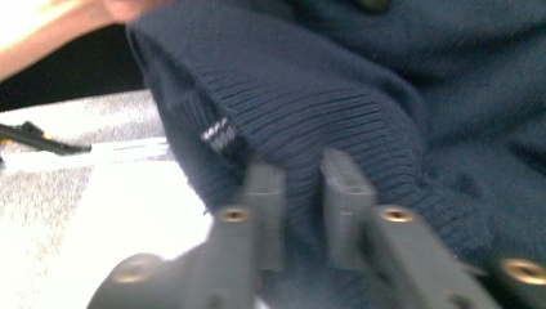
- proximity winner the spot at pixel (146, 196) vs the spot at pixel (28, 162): The spot at pixel (146, 196)
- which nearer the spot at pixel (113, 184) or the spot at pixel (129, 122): The spot at pixel (113, 184)
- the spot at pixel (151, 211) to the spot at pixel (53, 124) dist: 1.401 meters
